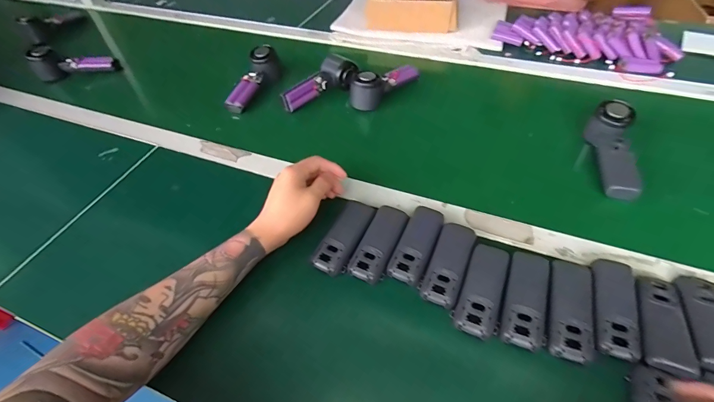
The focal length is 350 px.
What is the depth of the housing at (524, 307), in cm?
38.2
